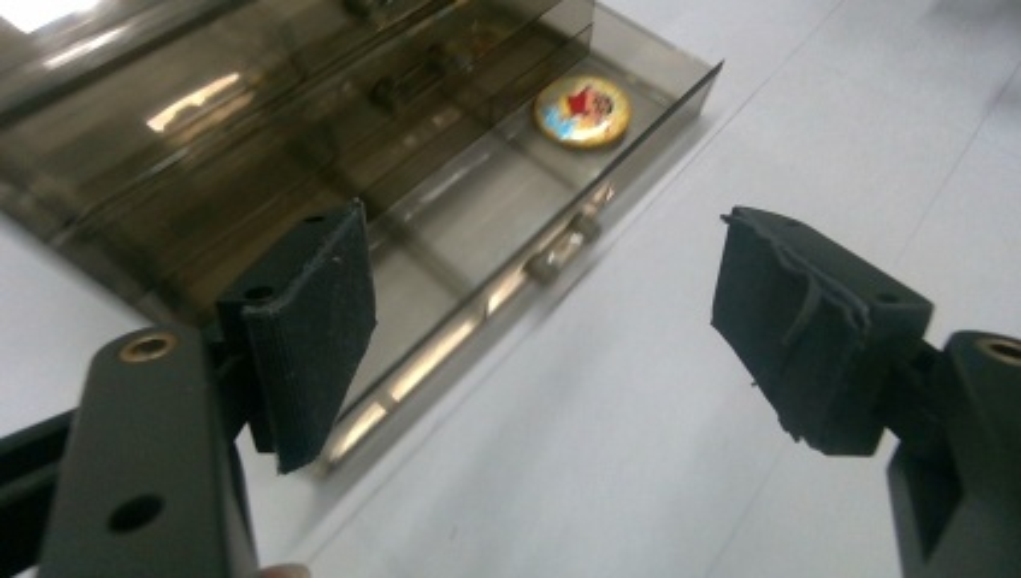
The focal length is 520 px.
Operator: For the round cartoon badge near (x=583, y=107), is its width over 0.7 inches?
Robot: Yes.
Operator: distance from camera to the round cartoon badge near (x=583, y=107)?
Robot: ~24.1 centimetres.
